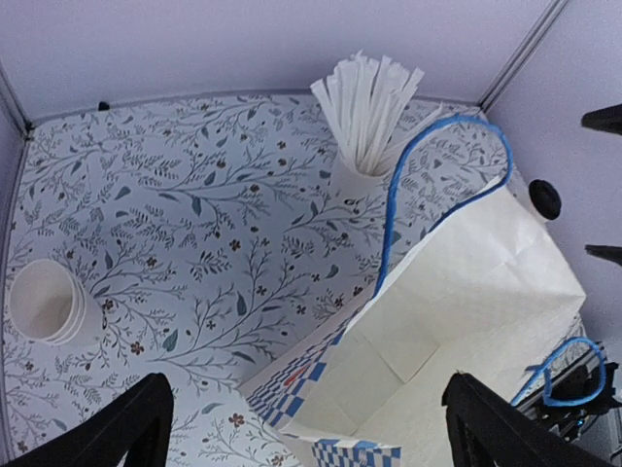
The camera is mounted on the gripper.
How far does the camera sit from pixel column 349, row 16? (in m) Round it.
0.54

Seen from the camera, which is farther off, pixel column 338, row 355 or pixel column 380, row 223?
pixel column 380, row 223

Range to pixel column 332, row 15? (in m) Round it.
0.53

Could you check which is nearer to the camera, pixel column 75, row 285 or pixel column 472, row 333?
pixel column 75, row 285

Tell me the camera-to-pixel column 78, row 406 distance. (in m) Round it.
0.33

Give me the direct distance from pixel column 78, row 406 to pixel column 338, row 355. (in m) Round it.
0.37

